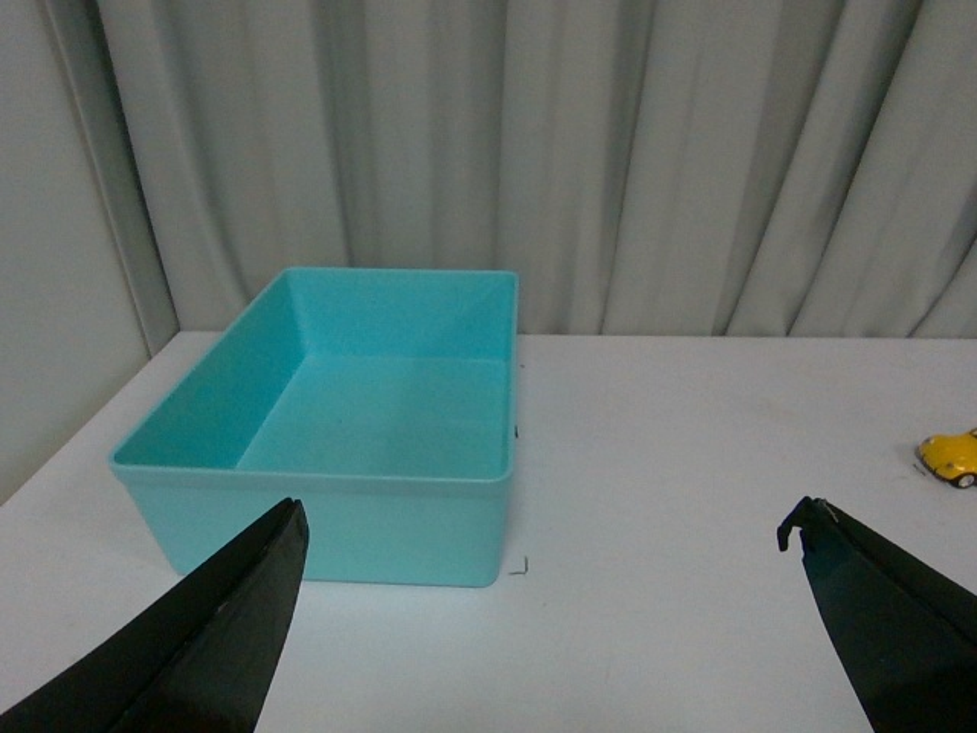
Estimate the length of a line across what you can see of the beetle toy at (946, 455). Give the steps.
Actual span ≈ 4.0 cm
Opposite edges: (946, 434), (946, 481)
Span in pixels = 481 - 434 = 47 px
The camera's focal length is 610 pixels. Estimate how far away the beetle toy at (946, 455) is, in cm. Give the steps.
Distance = focal length * actual span / span in pixels = 610 * 4.0 / 47 = 51.9 cm
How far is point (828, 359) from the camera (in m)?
0.670
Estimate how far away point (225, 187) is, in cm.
59.4
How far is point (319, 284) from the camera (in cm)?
59.7
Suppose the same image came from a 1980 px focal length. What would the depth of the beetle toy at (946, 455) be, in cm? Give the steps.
Distance = focal length * actual span / span in pixels = 1980 * 4.0 / 47 = 168.5 cm
